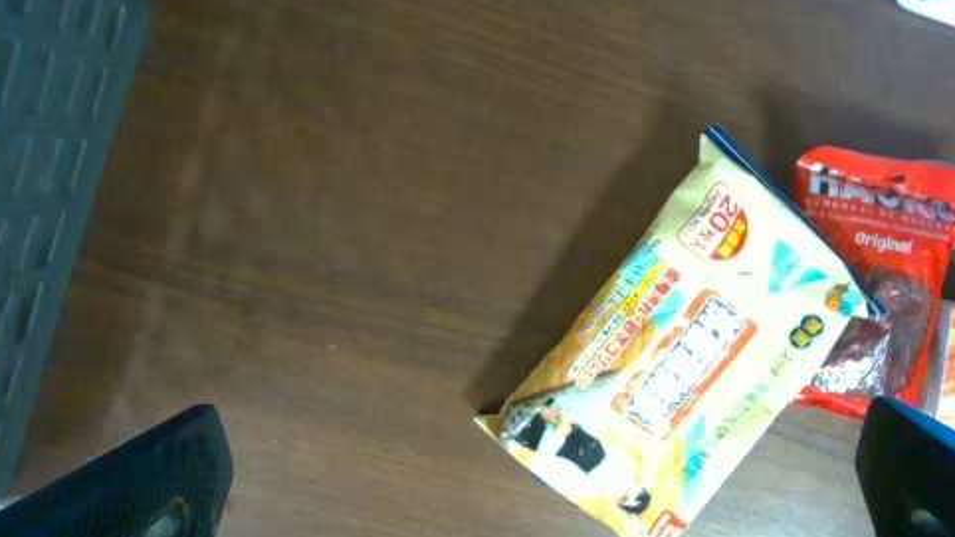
[request] State whether the packet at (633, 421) appears to the left or right of the gripper in the photo.
[reply] right
[request] to avoid bumping into the dark grid-walled bin at (28, 4), should the gripper go left or right?
[reply] right
[request] Is the packet a place that the dark grid-walled bin at (28, 4) reaches by moving closer to the camera or farther from the camera?
[reply] farther
[request] Considering only the vertical axis of the image, is the packet down or up from the dark grid-walled bin at (28, 4)?
[reply] down
